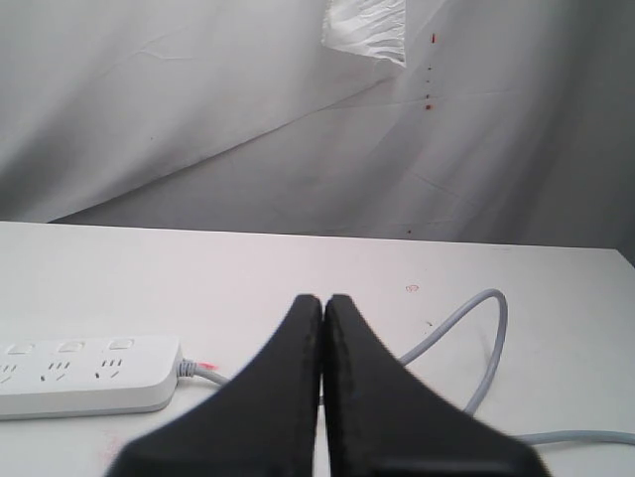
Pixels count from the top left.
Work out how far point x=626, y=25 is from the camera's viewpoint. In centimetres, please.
78.1 centimetres

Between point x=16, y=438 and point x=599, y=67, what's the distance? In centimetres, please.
91.4 centimetres

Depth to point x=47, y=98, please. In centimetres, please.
91.2 centimetres

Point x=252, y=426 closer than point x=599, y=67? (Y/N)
Y

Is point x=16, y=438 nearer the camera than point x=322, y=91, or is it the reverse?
point x=16, y=438

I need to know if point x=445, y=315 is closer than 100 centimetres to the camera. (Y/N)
Y

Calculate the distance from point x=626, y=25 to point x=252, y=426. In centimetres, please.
93.6 centimetres

